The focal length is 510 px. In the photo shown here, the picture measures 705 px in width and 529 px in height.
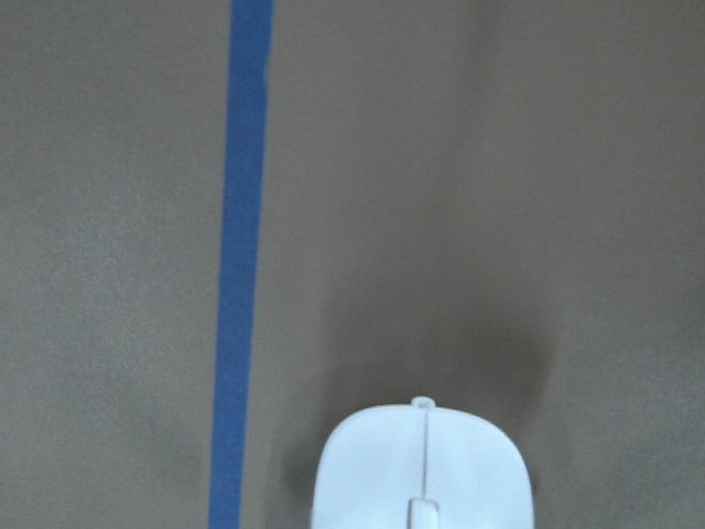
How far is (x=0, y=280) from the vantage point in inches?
6.20

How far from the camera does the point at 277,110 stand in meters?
0.135

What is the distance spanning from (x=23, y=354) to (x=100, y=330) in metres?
0.029

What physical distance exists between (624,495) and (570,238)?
0.087 metres

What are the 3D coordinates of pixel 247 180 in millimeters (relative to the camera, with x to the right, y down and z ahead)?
(-29, -24, 141)

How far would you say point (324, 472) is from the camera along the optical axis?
0.134 m

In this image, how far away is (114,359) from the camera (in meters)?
0.162

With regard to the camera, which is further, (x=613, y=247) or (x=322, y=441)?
(x=322, y=441)

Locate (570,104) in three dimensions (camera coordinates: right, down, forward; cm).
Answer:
(5.4, -4.1, 12.7)

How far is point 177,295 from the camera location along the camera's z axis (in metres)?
0.153

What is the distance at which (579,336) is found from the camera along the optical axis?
14.5cm

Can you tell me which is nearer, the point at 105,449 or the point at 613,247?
the point at 613,247

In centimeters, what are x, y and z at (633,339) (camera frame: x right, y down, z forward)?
(8.0, 2.1, 14.4)

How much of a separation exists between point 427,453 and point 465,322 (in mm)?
38

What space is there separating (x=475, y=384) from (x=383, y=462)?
39mm

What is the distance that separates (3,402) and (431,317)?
0.476ft

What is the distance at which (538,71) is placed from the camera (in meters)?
0.126

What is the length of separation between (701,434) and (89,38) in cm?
20.6

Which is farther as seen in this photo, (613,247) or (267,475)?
(267,475)

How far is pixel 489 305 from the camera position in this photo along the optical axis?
0.475ft

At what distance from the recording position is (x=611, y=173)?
0.131 m
